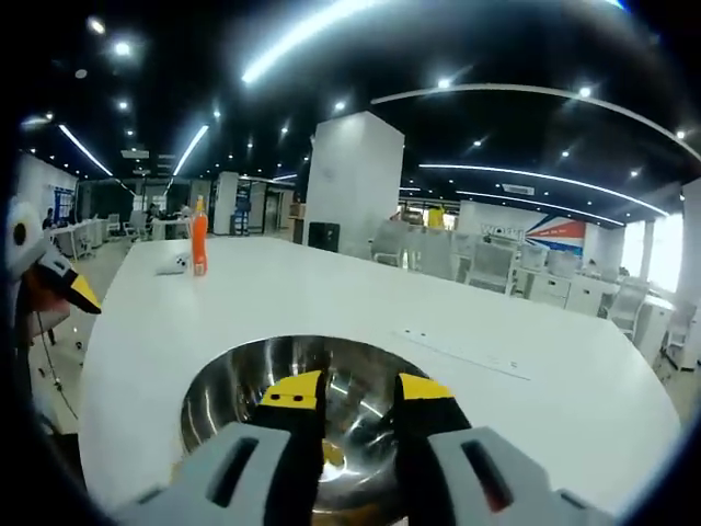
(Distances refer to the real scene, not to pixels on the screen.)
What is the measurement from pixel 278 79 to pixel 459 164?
157.60 inches

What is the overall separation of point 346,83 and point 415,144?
211.4cm

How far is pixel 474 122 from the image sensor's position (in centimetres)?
278.1

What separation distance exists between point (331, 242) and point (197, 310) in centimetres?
255.6

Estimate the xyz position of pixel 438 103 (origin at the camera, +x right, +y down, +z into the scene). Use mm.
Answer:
(1079, -2267, 2545)

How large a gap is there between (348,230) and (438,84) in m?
2.213

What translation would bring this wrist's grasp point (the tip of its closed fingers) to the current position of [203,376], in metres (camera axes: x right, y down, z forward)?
(-0.141, 0.036, 0.011)

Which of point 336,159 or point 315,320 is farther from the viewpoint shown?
point 336,159

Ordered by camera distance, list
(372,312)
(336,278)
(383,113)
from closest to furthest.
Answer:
(372,312), (336,278), (383,113)

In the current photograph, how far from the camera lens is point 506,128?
2654mm

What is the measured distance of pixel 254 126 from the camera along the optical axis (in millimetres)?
3417

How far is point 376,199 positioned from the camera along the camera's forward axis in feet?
10.696

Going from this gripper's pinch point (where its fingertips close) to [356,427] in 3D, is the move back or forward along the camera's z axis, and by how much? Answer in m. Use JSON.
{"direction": "forward", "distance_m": 0.033}

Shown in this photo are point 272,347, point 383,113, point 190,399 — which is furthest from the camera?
point 383,113

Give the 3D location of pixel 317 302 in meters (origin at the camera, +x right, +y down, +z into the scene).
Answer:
(-0.113, 0.097, 0.571)

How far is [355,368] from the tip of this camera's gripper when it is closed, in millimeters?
93

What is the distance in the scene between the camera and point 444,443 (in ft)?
0.153

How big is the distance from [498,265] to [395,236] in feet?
3.749

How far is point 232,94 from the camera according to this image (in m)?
2.303

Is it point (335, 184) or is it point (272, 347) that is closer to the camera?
point (272, 347)

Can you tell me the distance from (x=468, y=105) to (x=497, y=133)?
89.2 cm

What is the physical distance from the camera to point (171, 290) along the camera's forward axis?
466 mm

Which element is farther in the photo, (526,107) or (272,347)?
(526,107)

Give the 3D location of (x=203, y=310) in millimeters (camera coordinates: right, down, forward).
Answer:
(-349, 101, 414)

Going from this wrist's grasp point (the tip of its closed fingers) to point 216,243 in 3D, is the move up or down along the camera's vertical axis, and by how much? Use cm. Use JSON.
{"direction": "up", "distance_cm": 18.8}

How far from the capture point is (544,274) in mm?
1647

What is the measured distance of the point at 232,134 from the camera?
3.615 meters
